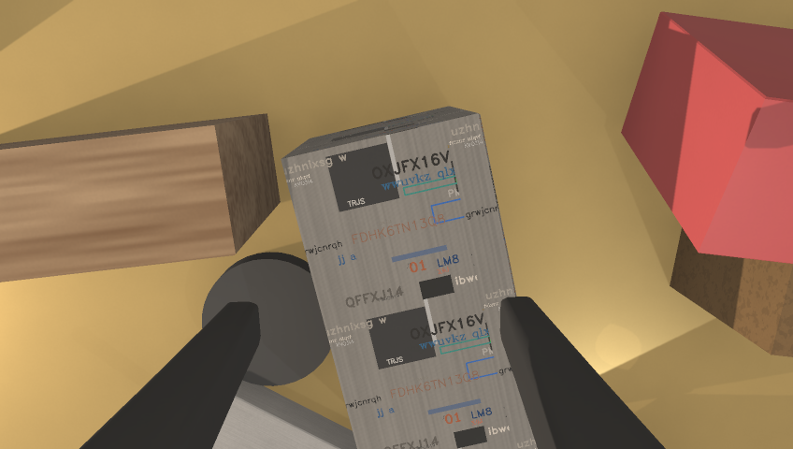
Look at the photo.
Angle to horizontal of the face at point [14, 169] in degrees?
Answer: 0
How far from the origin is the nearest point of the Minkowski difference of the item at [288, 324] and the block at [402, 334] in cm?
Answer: 0.6
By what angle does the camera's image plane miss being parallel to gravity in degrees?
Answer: 79
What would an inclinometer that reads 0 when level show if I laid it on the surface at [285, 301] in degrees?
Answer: 0
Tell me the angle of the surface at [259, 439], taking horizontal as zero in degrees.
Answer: 0
